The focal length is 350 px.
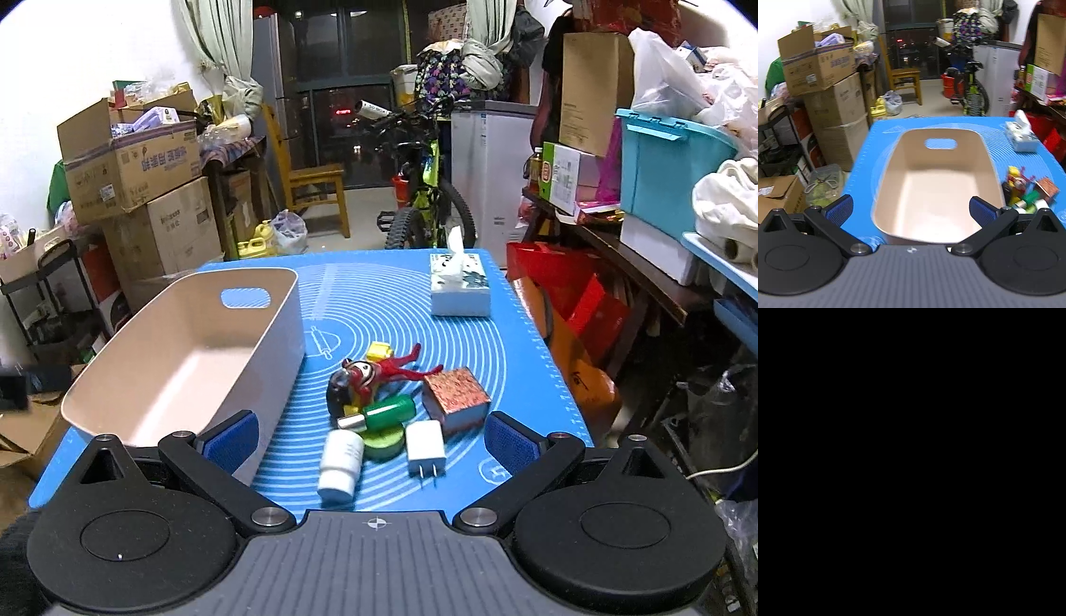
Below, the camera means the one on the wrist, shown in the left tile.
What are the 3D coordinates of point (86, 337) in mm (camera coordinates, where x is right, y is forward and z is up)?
(-999, 907, -14)

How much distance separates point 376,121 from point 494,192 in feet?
2.00

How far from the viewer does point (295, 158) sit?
2396mm

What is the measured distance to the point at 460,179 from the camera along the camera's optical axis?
1.74 meters

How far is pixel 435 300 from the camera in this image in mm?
519

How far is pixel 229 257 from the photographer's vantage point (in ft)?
4.72

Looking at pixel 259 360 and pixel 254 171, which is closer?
pixel 259 360

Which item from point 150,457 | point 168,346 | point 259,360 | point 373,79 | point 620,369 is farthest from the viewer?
point 373,79

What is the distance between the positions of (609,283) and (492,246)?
2.530ft

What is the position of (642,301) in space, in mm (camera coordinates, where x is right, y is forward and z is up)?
(603, 646, 76)

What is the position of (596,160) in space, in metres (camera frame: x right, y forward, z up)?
(0.655, 0.821, 0.523)

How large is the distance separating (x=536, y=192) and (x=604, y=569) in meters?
1.43

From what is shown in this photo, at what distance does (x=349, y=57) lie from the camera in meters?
2.42

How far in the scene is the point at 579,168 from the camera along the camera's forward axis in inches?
33.34

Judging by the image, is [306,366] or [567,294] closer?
[306,366]

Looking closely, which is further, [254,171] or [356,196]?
[356,196]

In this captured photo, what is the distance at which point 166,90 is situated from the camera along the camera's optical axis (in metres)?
1.29

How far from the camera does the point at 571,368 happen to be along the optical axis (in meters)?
0.77

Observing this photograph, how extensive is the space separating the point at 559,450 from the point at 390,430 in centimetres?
26.9

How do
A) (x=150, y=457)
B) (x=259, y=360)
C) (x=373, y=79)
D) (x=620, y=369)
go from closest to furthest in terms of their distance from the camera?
(x=150, y=457) < (x=259, y=360) < (x=620, y=369) < (x=373, y=79)

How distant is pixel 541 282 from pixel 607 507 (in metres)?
1.18

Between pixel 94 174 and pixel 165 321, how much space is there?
74.8 cm

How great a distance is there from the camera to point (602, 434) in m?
0.75
